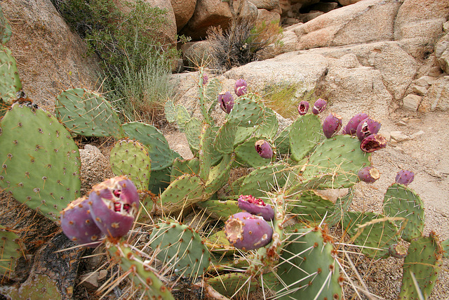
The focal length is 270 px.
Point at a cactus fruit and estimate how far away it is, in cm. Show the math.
Position in the image: (114, 206)
Edge pixels: (112, 237), (116, 177)
Size in pixels = sqrt((116 - 112)**2 + (237 - 177)**2) = 60 px
Physical size ~ 5.4 cm
Distance = focal length * physical size / size in pixels = 270 * 5.4 / 60 = 24.3 cm
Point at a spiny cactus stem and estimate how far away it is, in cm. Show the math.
Position in the image: (276, 239)
Edge pixels: (255, 275), (284, 195)
Size in pixels = sqrt((284 - 255)**2 + (275 - 195)**2) = 85 px
Physical size ~ 10.2 cm
Distance = focal length * physical size / size in pixels = 270 * 10.2 / 85 = 32.4 cm
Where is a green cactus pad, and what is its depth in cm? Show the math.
Position in the image: (88, 114)
Edge pixels: (56, 98), (124, 134)
Size in pixels = sqrt((124 - 56)**2 + (134 - 98)**2) = 77 px
Physical size ~ 16.8 cm
Distance = focal length * physical size / size in pixels = 270 * 16.8 / 77 = 58.9 cm
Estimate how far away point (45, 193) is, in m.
0.442
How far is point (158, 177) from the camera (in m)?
0.693
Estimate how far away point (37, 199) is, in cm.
43.4
